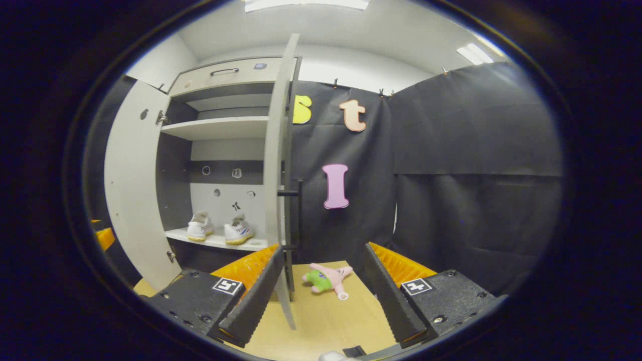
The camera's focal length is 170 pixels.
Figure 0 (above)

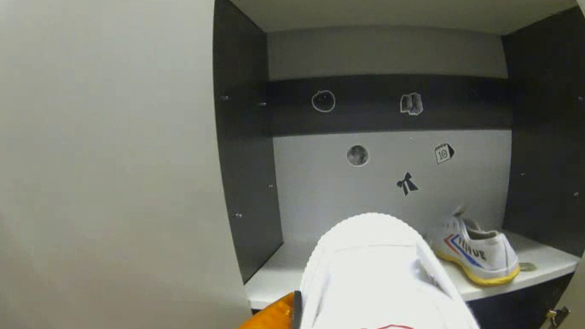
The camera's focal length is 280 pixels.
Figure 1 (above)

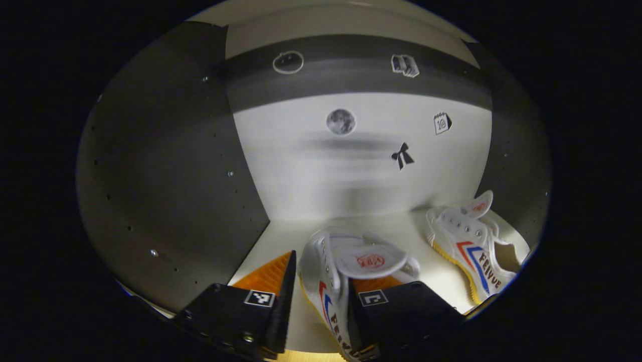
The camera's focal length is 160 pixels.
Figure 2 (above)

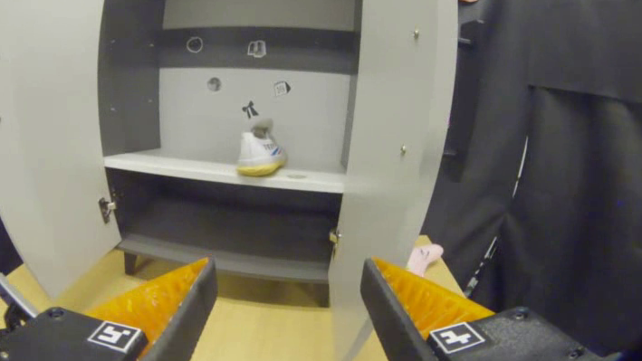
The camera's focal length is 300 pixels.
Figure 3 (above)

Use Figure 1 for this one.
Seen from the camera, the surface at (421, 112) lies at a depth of 45.5 cm.
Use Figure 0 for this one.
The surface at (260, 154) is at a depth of 66.8 cm.
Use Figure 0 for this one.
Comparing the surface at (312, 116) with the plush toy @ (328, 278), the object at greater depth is the surface at (312, 116).
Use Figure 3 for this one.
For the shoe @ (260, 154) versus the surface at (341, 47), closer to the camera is the shoe @ (260, 154).
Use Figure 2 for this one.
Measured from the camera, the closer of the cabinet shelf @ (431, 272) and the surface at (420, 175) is the cabinet shelf @ (431, 272).
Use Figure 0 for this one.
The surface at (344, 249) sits 104.1 cm from the camera.
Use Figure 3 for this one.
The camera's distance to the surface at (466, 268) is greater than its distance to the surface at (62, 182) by 86.9 cm.
